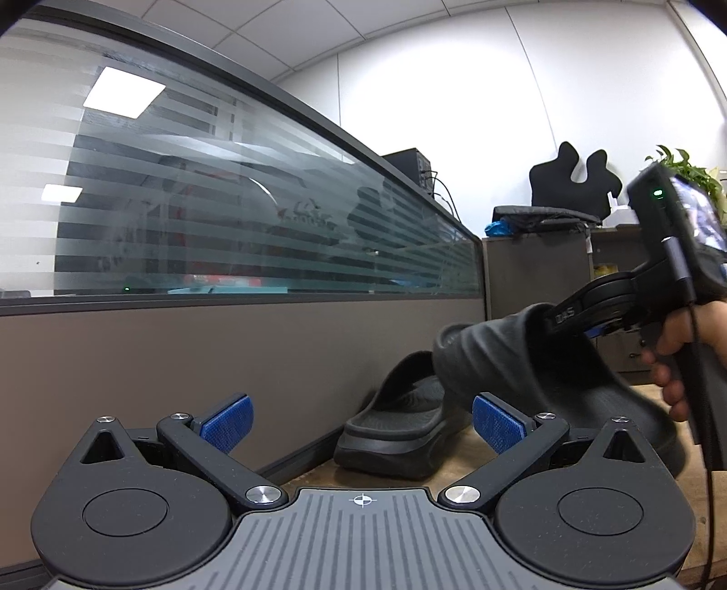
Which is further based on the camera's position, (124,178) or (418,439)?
(418,439)

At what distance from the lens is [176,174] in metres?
0.214

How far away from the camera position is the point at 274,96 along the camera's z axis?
0.938 ft

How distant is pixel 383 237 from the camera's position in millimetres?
513

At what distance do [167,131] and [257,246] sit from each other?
0.435 ft

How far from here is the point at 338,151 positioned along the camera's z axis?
0.408 metres

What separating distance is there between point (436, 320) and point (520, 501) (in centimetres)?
65.9

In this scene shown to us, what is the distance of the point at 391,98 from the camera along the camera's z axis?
1721 millimetres

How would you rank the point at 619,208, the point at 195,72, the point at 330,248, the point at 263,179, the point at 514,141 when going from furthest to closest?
the point at 514,141
the point at 619,208
the point at 330,248
the point at 263,179
the point at 195,72

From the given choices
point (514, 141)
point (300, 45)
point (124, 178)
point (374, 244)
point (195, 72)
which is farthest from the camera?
point (300, 45)

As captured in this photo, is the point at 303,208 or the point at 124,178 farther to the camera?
the point at 303,208

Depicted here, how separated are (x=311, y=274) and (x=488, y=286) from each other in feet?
3.347

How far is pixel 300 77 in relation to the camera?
80.93 inches

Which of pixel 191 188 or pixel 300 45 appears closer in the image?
pixel 191 188

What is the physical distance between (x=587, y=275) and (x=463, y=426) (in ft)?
3.138

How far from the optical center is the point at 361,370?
0.418m

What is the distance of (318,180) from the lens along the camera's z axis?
1.226 feet

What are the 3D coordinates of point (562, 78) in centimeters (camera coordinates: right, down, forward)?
(103.9, -123.6, 123.3)

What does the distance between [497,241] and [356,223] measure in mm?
924

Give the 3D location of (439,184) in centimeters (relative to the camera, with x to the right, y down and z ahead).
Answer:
(38.0, -66.1, 163.1)

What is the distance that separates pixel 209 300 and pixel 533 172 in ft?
5.096

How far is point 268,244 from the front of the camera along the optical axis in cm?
30.5

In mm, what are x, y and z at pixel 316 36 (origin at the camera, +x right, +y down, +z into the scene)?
(-325, -1844, 1685)
